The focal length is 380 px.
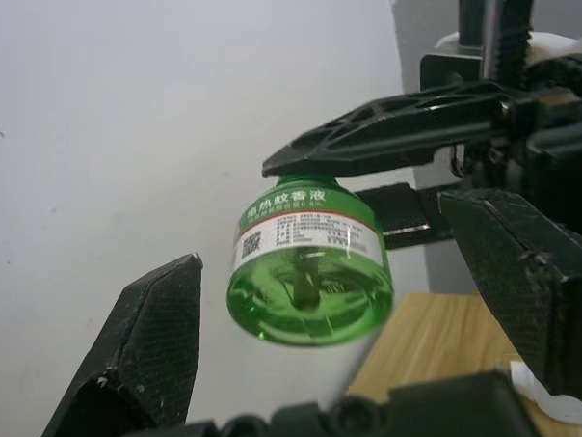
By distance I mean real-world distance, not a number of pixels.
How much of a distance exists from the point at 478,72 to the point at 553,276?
114 millimetres

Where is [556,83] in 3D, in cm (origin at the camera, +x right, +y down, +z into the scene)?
(8.4, -4.3, 11.9)

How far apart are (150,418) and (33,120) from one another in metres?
0.16

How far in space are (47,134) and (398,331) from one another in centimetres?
43.6

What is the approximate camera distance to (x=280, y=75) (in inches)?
13.82

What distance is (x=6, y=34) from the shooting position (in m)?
0.16

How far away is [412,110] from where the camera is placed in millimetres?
112

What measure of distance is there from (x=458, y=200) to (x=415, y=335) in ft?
1.39

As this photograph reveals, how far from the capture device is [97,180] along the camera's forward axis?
0.20 metres

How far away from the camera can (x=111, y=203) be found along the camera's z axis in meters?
0.21

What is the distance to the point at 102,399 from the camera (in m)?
0.06

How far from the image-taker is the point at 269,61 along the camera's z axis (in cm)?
33.3

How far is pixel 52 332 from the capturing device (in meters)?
0.19

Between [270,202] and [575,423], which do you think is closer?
[270,202]

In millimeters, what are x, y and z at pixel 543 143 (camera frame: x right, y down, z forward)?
(66, -20, 99)

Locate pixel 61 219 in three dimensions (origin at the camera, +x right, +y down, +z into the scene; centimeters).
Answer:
(-11.4, 0.0, 18.7)

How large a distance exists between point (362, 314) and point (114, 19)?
20.1cm

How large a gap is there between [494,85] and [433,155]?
0.03 meters

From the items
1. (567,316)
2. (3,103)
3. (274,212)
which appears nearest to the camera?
(567,316)

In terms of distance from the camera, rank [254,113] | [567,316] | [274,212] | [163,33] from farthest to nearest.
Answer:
[254,113], [163,33], [274,212], [567,316]

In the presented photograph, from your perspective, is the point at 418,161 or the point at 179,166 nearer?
the point at 418,161

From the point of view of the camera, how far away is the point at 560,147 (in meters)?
0.10
